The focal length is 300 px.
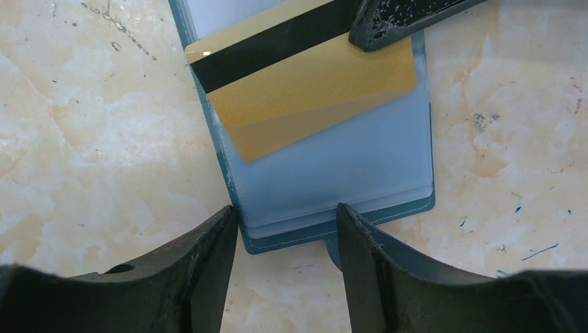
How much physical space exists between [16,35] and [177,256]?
114mm

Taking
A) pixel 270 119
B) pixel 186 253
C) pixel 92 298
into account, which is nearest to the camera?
pixel 92 298

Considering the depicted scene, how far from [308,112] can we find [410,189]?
6.6cm

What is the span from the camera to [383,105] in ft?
0.44

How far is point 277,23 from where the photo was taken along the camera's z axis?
0.11 m

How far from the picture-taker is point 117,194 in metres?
0.14

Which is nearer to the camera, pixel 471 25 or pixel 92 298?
pixel 92 298

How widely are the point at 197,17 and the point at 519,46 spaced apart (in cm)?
14.9

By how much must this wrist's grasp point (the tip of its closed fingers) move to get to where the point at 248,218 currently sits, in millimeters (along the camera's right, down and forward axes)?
(-18, 4, -3)

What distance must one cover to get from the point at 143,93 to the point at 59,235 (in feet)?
0.27

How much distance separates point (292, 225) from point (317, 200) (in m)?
0.02

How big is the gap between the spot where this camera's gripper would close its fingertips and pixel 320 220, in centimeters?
1.8

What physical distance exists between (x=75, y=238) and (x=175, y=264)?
0.10 m

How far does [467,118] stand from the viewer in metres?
0.15

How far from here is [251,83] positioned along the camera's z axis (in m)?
0.12

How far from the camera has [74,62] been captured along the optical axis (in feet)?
0.40

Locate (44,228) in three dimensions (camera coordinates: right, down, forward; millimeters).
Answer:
(-120, 29, 142)

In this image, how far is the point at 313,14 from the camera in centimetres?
11.3

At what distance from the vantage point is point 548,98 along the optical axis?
0.15 metres

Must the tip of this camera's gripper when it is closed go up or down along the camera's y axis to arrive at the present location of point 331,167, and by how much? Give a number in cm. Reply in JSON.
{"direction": "up", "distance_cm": 2.1}

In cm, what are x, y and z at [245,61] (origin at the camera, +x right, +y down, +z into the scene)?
(-1.9, -4.2, 11.7)

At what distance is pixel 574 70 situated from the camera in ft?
0.49

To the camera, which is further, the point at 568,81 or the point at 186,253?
the point at 568,81

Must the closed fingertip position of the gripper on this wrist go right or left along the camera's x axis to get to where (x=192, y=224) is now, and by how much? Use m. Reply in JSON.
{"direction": "left", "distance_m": 0.047}

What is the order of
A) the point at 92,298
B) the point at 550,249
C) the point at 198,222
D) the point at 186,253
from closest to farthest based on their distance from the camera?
the point at 92,298, the point at 186,253, the point at 198,222, the point at 550,249

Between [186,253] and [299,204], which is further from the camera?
[299,204]

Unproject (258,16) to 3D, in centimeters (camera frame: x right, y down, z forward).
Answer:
(-1.3, -5.8, 11.3)
